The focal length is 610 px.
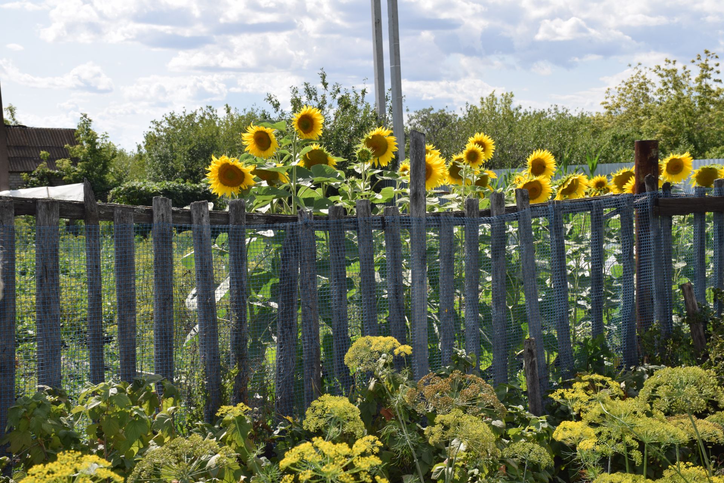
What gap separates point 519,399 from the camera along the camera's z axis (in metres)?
3.80

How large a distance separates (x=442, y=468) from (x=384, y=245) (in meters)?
1.77

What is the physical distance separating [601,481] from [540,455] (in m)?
0.28

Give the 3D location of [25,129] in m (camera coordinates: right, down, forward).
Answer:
(-19.74, -6.53, 35.75)

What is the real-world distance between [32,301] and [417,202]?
2.29 metres

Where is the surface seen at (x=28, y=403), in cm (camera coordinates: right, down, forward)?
(-142, 69, 260)

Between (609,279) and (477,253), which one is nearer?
(477,253)

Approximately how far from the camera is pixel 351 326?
12.5 feet

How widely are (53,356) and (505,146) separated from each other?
1066 inches

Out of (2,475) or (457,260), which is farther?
(457,260)

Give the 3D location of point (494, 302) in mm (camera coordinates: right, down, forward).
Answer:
(889, 411, 4090)

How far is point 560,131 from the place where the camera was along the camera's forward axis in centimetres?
3025

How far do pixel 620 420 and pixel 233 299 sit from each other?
6.93 ft

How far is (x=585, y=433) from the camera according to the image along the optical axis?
2420mm

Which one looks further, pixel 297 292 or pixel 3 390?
pixel 297 292

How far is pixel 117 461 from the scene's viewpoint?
251cm

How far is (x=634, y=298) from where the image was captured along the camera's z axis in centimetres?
481

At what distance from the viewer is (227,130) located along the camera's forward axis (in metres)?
33.1

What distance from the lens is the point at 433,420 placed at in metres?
3.16

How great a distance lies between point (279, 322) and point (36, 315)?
1288mm

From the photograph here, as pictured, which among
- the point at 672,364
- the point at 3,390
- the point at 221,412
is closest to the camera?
the point at 221,412

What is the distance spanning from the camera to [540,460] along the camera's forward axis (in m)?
2.48

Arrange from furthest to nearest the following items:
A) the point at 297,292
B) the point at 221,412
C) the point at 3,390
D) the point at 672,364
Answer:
1. the point at 672,364
2. the point at 297,292
3. the point at 3,390
4. the point at 221,412
